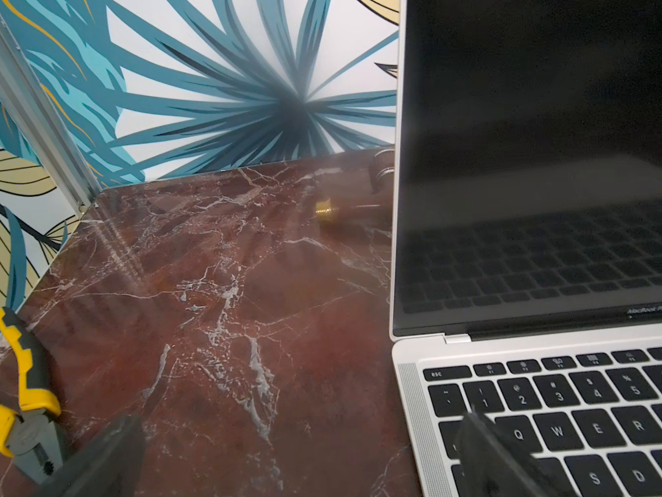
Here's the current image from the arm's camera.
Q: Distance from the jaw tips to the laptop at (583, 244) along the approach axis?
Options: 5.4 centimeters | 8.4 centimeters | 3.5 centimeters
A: 8.4 centimeters
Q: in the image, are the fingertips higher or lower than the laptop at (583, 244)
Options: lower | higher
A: lower
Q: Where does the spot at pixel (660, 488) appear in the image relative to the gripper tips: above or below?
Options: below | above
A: below
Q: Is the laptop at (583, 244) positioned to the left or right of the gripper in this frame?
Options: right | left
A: right
